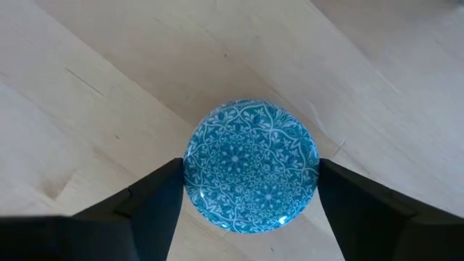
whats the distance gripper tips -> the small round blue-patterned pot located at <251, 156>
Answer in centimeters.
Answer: 1.3
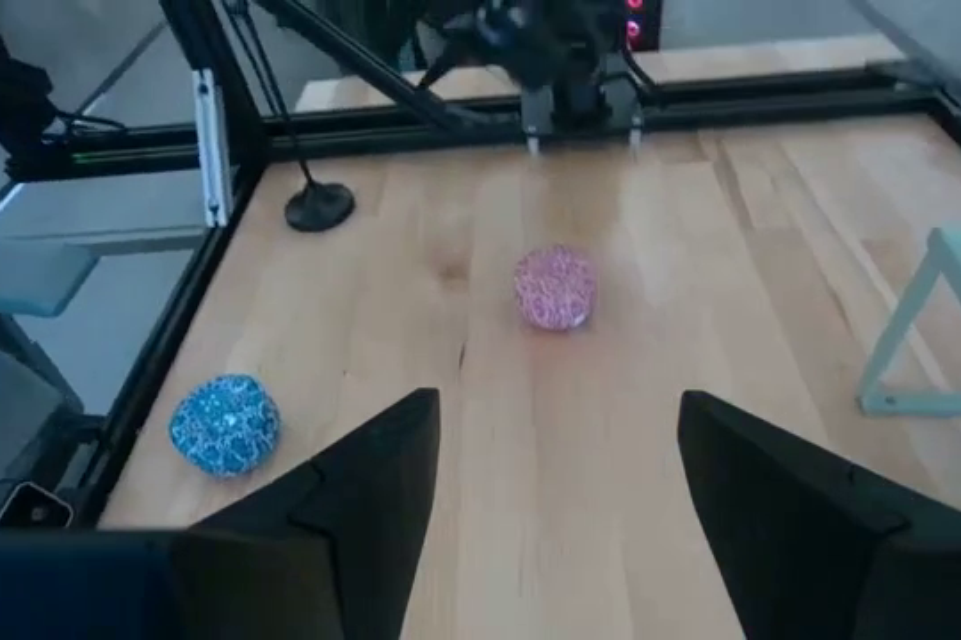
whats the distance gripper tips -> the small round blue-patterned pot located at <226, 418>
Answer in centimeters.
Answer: 32.0
